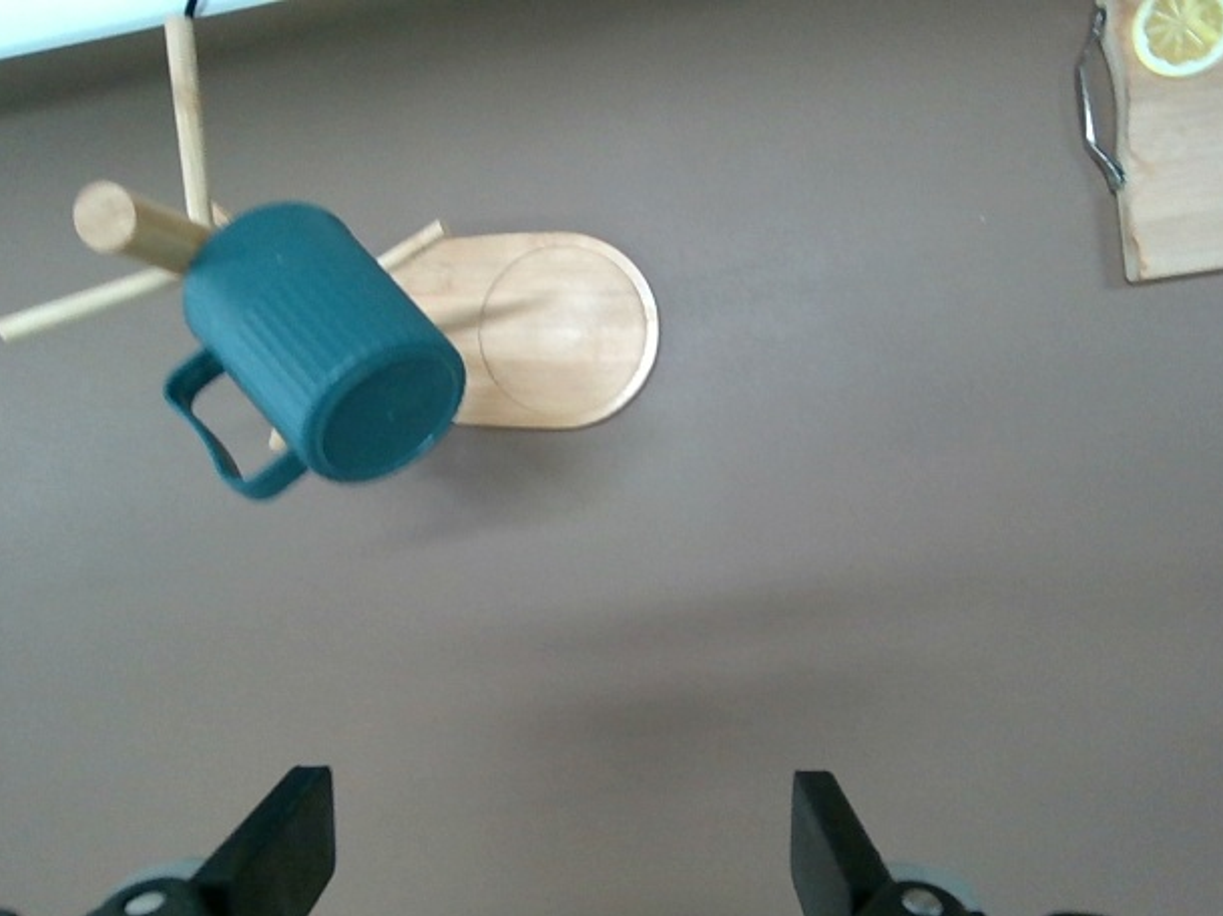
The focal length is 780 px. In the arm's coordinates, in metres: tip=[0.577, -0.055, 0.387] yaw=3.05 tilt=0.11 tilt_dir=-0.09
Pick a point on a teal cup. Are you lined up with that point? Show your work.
Teal cup: pixel (298, 316)
Going straight down, the gripper lands at: (662, 529)
Error right in the image ≈ -0.123 m
Error up in the image ≈ 0.119 m
Image right, in the arm's axes = (cos(yaw), sin(yaw)) = (cos(3.05), sin(3.05)) = (-0.996, 0.091)
Image up, in the arm's axes = (-sin(yaw), cos(yaw)) = (-0.091, -0.996)
Move = error right · image right + error up · image up = -0.123 · (-0.996, 0.091) + 0.119 · (-0.091, -0.996) = (0.112, -0.130) m
Target = tip + move = (0.577, -0.055) + (0.112, -0.130) = (0.689, -0.185) m
Length of the move = √(0.112² + (-0.130)²) = 0.172 m
Lined up (within 0.02 m)? 0.172 ≥ 0.02, so no
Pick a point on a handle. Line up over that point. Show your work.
Handle: pixel (203, 366)
Going straight down, the gripper lands at: (662, 529)
Error right in the image ≈ -0.187 m
Error up in the image ≈ 0.104 m
Image right, in the arm's axes = (cos(yaw), sin(yaw)) = (cos(3.05), sin(3.05)) = (-0.996, 0.091)
Image up, in the arm's axes = (-sin(yaw), cos(yaw)) = (-0.091, -0.996)
Move = error right · image right + error up · image up = -0.187 · (-0.996, 0.091) + 0.104 · (-0.091, -0.996) = (0.177, -0.121) m
Target = tip + move = (0.577, -0.055) + (0.177, -0.121) = (0.754, -0.176) m
Length of the move = √(0.177² + (-0.121)²) = 0.214 m
Lined up to begin with (within 0.02 m)? 0.214 ≥ 0.02, so no
